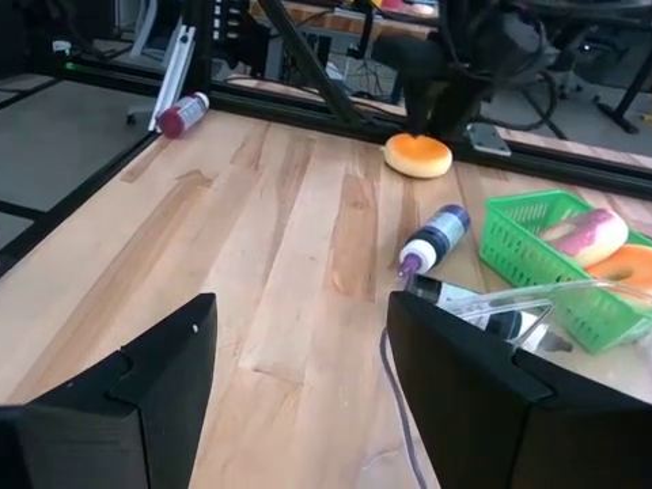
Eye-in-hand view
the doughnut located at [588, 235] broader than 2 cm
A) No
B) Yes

B

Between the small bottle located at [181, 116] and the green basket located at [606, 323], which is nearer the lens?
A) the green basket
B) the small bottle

A

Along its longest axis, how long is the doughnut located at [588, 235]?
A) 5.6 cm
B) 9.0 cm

A

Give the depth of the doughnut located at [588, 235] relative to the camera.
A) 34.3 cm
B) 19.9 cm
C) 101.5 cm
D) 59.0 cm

A

